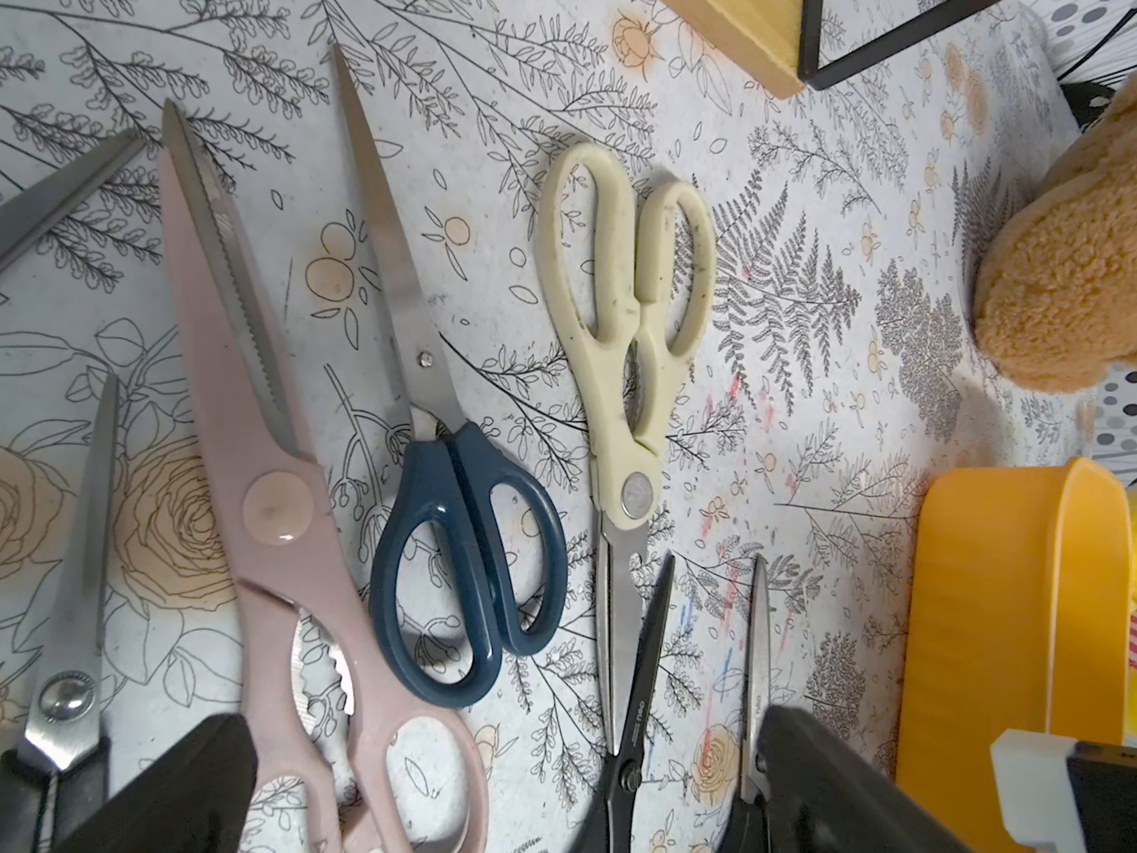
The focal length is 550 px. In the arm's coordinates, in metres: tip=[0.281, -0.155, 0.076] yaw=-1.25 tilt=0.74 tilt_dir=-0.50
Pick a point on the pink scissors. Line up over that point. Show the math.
Pink scissors: at (271, 506)
Spot straight below the gripper: (381, 639)
Gap right in the picture ≈ -0.025 m
Gap up in the picture ≈ 0.033 m
Picture right, in the arm's axes = (cos(yaw), sin(yaw)) = (cos(-1.25), sin(-1.25)) = (0.315, -0.949)
Picture up, in the arm's axes = (-sin(yaw), cos(yaw)) = (0.949, 0.315)
Move = gap right × picture right + gap up × picture up = -0.025 × (0.315, -0.949) + 0.033 × (0.949, 0.315) = (0.023, 0.034) m
Target = tip + move = (0.281, -0.155) + (0.023, 0.034) = (0.304, -0.121) m
Distance to move = √(0.023² + 0.034²) = 0.041 m
Lined up already (within 0.02 m)? 0.041 ≥ 0.02, so no
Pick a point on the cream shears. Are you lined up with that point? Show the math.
Cream shears: at (626, 335)
Spot straight below the gripper: (381, 639)
Gap right in the picture ≈ 0.089 m
Gap up in the picture ≈ 0.079 m
Picture right, in the arm's axes = (cos(yaw), sin(yaw)) = (cos(-1.25), sin(-1.25)) = (0.315, -0.949)
Picture up, in the arm's axes = (-sin(yaw), cos(yaw)) = (0.949, 0.315)
Move = gap right × picture right + gap up × picture up = 0.089 × (0.315, -0.949) + 0.079 × (0.949, 0.315) = (0.103, -0.060) m
Target = tip + move = (0.281, -0.155) + (0.103, -0.060) = (0.384, -0.215) m
Distance to move = √(0.103² + (-0.060)²) = 0.119 m
Lined up (within 0.02 m)? 0.119 ≥ 0.02, so no
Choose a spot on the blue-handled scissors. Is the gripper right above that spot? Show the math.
Blue-handled scissors: at (467, 576)
Spot straight below the gripper: (381, 639)
Gap right in the picture ≈ 0.026 m
Gap up in the picture ≈ 0.011 m
Picture right, in the arm's axes = (cos(yaw), sin(yaw)) = (cos(-1.25), sin(-1.25)) = (0.315, -0.949)
Picture up, in the arm's axes = (-sin(yaw), cos(yaw)) = (0.949, 0.315)
Move = gap right × picture right + gap up × picture up = 0.026 × (0.315, -0.949) + 0.011 × (0.949, 0.315) = (0.019, -0.021) m
Target = tip + move = (0.281, -0.155) + (0.019, -0.021) = (0.300, -0.176) m
Distance to move = √(0.019² + (-0.021)²) = 0.028 m
Lined up (within 0.02 m)? 0.028 ≥ 0.02, so no
